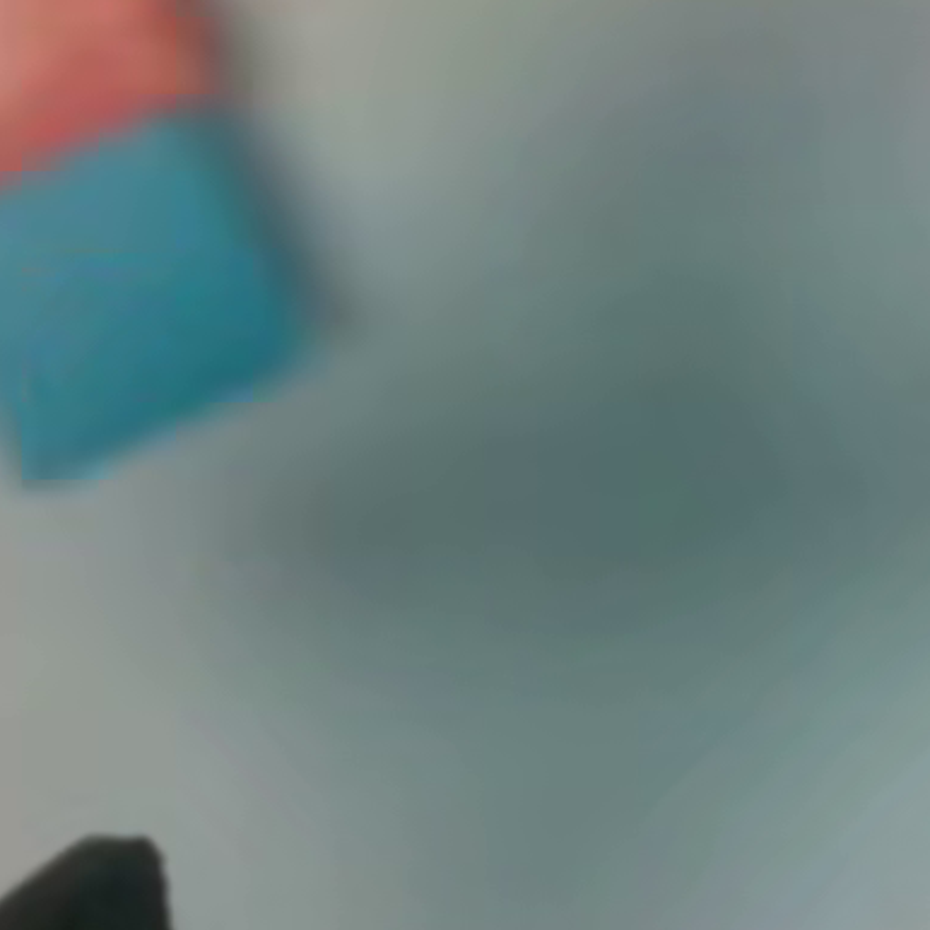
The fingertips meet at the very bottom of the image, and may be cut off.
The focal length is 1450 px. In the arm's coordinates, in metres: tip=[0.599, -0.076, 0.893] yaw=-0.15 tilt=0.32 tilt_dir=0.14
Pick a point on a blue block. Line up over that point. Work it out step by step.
Blue block: pixel (107, 290)
Going straight down, the gripper lands at: (419, 484)
Offset right in the image: about -0.045 m
Offset up in the image: about 0.034 m
Image right, in the arm's axes = (cos(yaw), sin(yaw)) = (cos(-0.15), sin(-0.15)) = (0.989, -0.149)
Image up, in the arm's axes = (-sin(yaw), cos(yaw)) = (0.149, 0.989)
Move = offset right * image right + offset up * image up = -0.045 * (0.989, -0.149) + 0.034 * (0.149, 0.989) = (-0.039, 0.040) m
Goal = tip + move = (0.599, -0.076) + (-0.039, 0.040) = (0.560, -0.036) m
Distance to move = sqrt((-0.039)^2 + 0.040^2) = 0.056 m
Lined up already (within 0.02 m)? 0.056 >= 0.02, so no
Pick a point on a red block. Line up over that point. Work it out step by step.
Red block: pixel (27, 63)
Going straight down, the gripper lands at: (419, 484)
Offset right in the image: about -0.053 m
Offset up in the image: about 0.067 m
Image right, in the arm's axes = (cos(yaw), sin(yaw)) = (cos(-0.15), sin(-0.15)) = (0.989, -0.149)
Image up, in the arm's axes = (-sin(yaw), cos(yaw)) = (0.149, 0.989)
Move = offset right * image right + offset up * image up = -0.053 * (0.989, -0.149) + 0.067 * (0.149, 0.989) = (-0.042, 0.074) m
Goal = tip + move = (0.599, -0.076) + (-0.042, 0.074) = (0.557, -0.002) m
Distance to move = sqrt((-0.042)^2 + 0.074^2) = 0.085 m
Lined up already (within 0.02 m)? 0.085 >= 0.02, so no
